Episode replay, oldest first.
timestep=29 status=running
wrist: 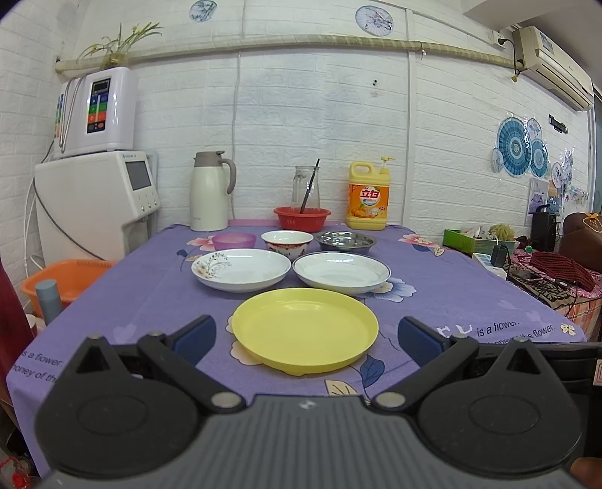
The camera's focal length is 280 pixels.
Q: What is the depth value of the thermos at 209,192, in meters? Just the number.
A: 0.818
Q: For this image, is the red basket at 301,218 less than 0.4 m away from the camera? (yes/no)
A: No
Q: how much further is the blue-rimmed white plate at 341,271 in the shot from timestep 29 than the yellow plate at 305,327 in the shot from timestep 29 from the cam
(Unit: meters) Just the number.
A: 0.185
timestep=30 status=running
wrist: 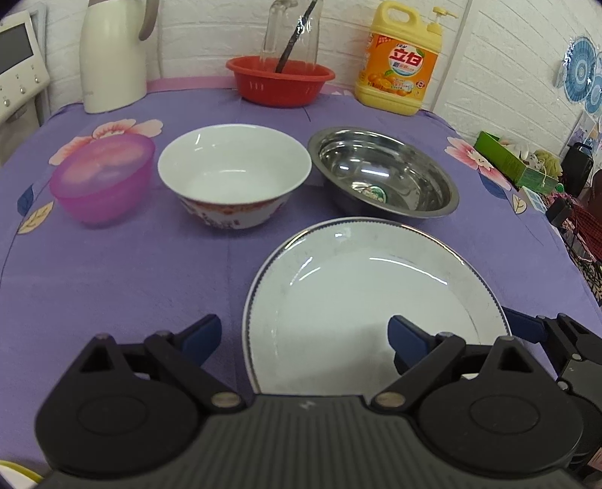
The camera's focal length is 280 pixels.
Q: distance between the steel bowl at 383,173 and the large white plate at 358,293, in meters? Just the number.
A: 0.146
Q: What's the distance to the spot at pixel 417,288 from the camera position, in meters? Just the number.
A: 0.190
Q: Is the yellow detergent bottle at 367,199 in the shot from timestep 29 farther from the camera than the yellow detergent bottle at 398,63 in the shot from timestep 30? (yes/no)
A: Yes
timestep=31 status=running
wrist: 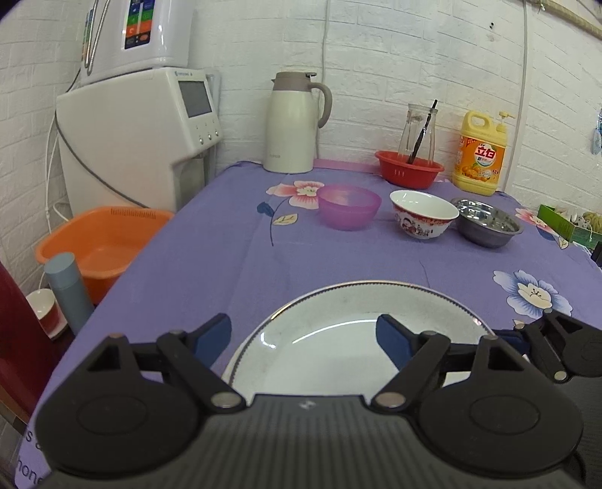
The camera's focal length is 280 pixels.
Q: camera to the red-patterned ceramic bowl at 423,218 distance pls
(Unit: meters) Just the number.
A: 0.361
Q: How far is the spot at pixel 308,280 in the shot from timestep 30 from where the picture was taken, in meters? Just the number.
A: 0.173
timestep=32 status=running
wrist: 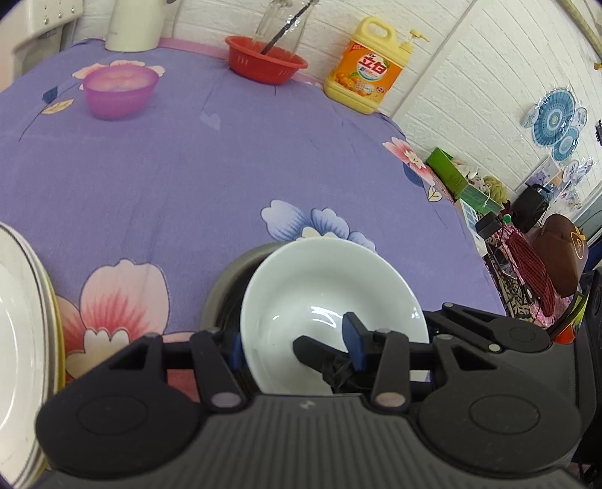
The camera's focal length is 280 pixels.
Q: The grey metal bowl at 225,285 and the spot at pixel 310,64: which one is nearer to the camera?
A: grey metal bowl at 225,285
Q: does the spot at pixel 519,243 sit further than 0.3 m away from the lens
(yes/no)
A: Yes
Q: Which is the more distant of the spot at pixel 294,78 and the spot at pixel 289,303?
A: spot at pixel 294,78
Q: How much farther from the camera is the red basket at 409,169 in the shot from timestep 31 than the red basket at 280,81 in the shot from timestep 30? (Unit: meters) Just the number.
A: 0.253
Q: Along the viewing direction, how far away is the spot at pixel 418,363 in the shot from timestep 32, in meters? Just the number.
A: 0.091
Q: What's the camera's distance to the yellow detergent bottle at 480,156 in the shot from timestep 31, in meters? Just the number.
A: 0.644
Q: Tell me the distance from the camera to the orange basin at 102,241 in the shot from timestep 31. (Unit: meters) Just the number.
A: 0.595
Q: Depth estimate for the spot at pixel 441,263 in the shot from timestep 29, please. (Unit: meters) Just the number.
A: 0.623
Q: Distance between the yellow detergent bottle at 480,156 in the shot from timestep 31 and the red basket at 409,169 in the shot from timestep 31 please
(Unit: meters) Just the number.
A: 0.255
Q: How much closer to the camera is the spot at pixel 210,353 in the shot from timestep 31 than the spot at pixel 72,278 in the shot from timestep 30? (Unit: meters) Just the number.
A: 0.038
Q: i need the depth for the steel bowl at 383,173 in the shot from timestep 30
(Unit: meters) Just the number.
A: 0.271
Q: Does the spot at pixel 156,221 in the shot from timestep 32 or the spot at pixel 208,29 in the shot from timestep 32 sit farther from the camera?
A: spot at pixel 208,29 in the shot from timestep 32
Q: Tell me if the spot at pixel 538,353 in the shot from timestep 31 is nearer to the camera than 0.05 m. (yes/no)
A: No
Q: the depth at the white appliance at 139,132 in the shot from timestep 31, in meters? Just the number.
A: 0.508
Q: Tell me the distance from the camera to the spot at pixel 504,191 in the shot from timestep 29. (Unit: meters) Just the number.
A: 1.143
